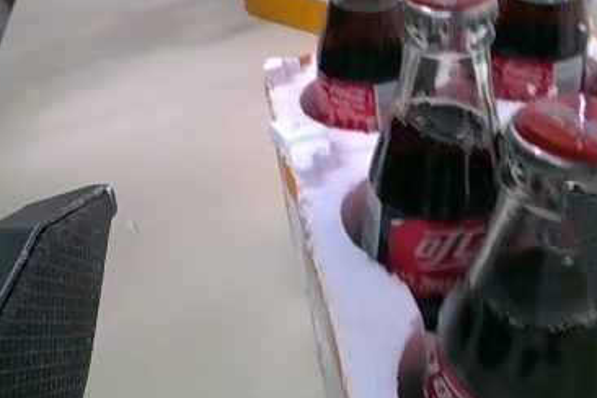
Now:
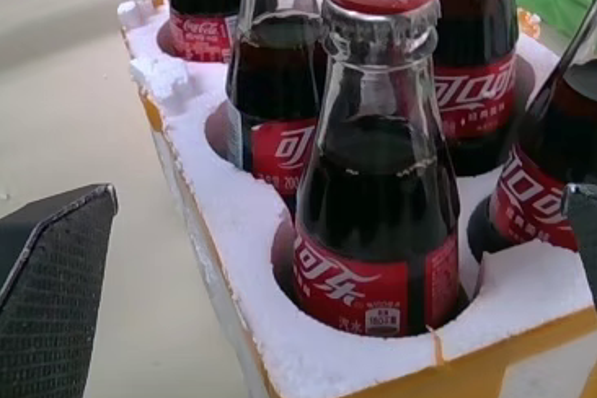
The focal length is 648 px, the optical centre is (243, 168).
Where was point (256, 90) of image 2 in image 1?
[402, 180]
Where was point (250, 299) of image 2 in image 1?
out of view
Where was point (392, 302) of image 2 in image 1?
out of view
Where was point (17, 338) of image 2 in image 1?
on the gripper
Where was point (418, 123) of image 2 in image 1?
out of view
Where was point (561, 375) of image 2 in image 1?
out of view
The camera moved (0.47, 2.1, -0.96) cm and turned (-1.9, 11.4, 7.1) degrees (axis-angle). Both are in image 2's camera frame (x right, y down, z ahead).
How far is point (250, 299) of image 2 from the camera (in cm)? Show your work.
Same point in image 1: out of view, so can't triangulate
Depth by eye ≈ 18.8 cm
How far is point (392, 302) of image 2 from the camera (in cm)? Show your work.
Same point in image 1: out of view, so can't triangulate
Depth by eye ≈ 17.5 cm
